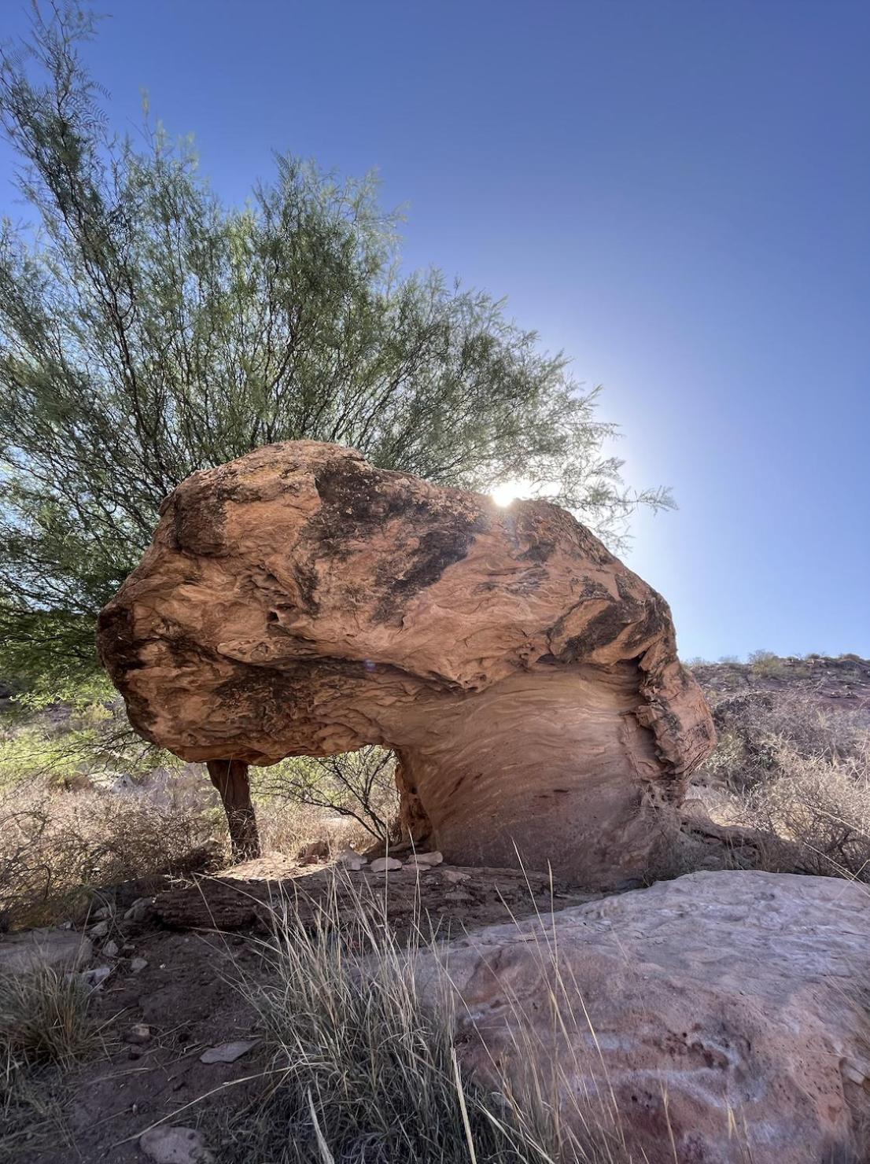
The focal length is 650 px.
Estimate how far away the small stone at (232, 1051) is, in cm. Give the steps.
Opposite edges: (200, 1056), (254, 1046)
True span ≈ 21.3 cm
Apparent span = √((254 - 200)² + (1056 - 1046)²) = 55 px
Distance from the camera = focal length · true span / apparent span = 650 · 21.3 / 55 = 251.7 cm
